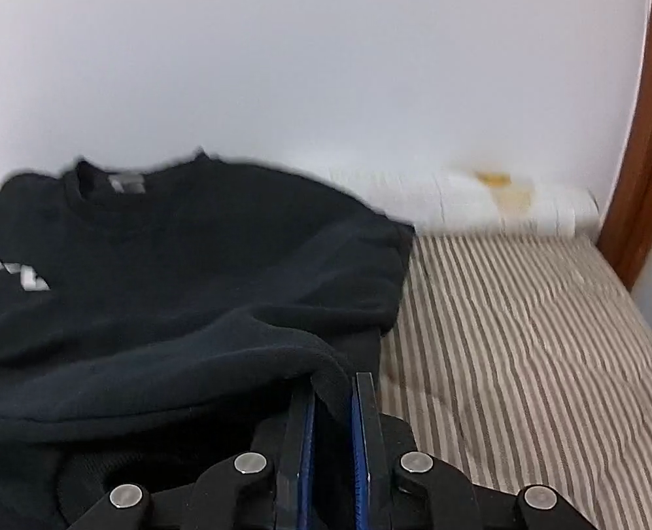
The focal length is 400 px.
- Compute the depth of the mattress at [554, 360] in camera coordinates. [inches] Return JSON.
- {"value_in": 10.0}
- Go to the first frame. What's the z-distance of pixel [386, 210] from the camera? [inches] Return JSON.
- {"value_in": 14.5}
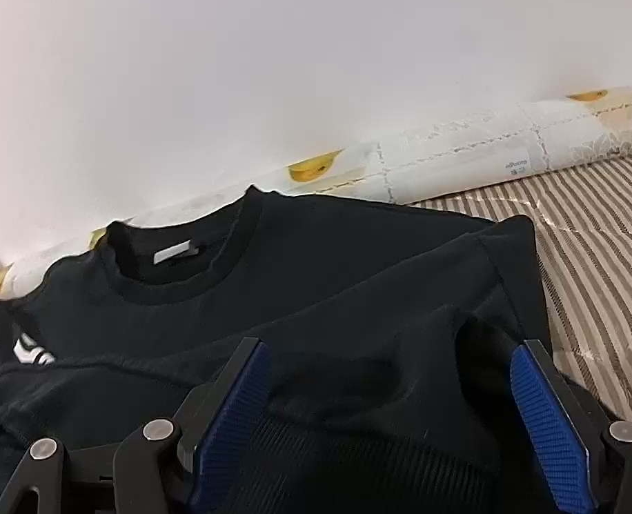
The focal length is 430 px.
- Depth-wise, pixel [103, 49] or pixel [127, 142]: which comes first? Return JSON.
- {"value": "pixel [103, 49]"}
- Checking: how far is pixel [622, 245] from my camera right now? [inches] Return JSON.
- {"value_in": 8.0}
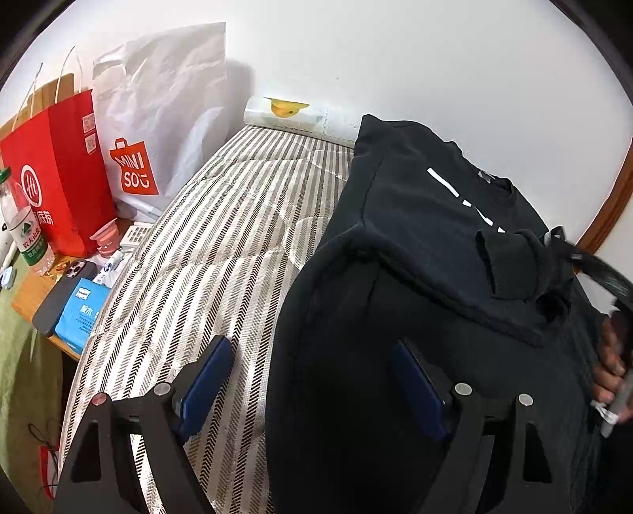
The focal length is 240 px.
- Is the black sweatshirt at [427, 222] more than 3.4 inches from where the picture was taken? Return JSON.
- {"value": true}
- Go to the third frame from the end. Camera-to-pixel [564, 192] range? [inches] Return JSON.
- {"value_in": 14.8}
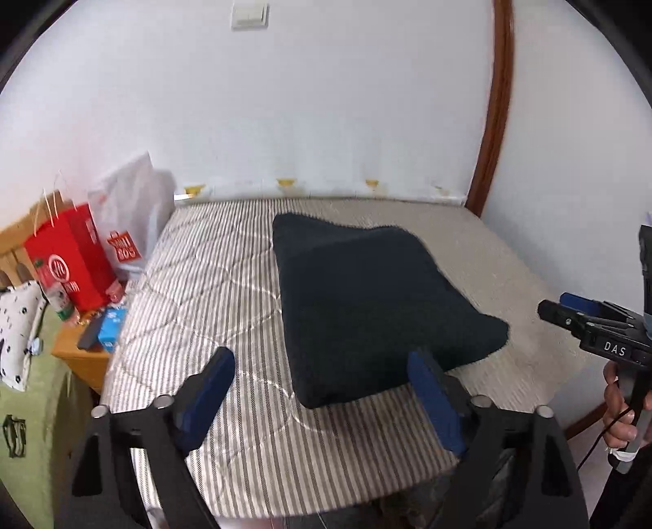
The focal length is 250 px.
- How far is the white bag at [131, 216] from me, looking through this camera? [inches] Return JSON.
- {"value_in": 18.5}
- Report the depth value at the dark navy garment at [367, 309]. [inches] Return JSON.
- {"value_in": 10.6}
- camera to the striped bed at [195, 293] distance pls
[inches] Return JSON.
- {"value_in": 13.9}
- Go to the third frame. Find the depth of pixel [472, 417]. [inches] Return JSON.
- {"value_in": 2.2}
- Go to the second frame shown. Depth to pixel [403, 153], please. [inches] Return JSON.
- {"value_in": 12.9}
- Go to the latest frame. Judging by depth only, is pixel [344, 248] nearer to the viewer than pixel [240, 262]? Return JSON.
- {"value": true}
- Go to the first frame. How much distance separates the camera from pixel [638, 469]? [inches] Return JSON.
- {"value_in": 6.9}
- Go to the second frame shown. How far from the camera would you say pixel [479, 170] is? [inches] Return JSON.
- {"value_in": 11.8}
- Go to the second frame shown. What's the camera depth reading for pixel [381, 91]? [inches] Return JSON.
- {"value_in": 13.6}
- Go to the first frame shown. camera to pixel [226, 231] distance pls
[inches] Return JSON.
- {"value_in": 13.4}
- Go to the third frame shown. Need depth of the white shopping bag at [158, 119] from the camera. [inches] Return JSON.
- {"value_in": 8.7}
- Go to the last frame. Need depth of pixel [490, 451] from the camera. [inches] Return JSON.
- {"value_in": 1.8}
